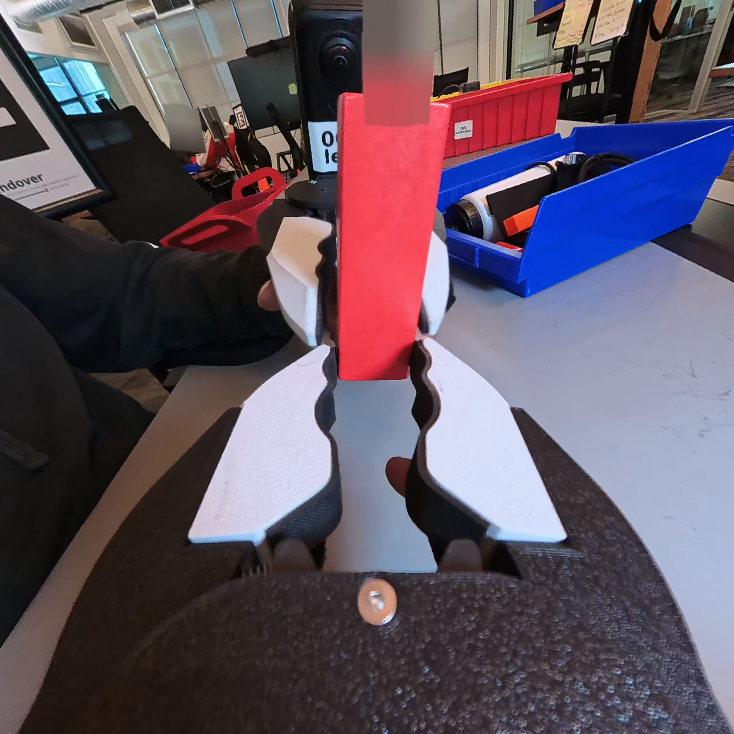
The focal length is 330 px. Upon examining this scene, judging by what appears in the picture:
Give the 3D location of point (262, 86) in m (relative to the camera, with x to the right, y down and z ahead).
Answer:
(-1.402, -3.819, 4.566)

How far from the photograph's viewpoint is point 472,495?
6.8cm

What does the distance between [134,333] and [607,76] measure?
3.225 meters

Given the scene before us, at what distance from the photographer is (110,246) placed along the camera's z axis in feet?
1.166

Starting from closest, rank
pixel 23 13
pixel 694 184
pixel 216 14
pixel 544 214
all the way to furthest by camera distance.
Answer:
pixel 544 214 < pixel 694 184 < pixel 23 13 < pixel 216 14

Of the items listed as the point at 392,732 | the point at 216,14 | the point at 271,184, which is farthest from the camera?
the point at 216,14

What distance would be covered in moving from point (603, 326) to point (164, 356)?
0.459m

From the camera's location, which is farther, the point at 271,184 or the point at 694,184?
the point at 271,184

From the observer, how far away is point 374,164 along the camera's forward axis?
9.2 centimetres

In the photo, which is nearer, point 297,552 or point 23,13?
point 297,552

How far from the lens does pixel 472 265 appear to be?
0.399 meters

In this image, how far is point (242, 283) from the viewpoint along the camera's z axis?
1.072 feet

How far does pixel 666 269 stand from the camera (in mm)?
334

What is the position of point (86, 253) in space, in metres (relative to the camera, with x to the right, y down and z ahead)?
(-0.279, -0.114, 0.341)

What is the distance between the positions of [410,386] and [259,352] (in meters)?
0.177

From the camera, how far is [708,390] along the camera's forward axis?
215 mm

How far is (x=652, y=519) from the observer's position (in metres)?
0.165

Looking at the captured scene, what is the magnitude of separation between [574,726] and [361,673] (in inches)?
1.00

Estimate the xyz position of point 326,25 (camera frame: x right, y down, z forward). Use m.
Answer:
(-0.018, -0.160, 0.156)

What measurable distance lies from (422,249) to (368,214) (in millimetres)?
20

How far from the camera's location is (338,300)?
116 millimetres

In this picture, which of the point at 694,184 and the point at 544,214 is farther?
the point at 694,184

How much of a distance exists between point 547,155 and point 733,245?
0.878 feet
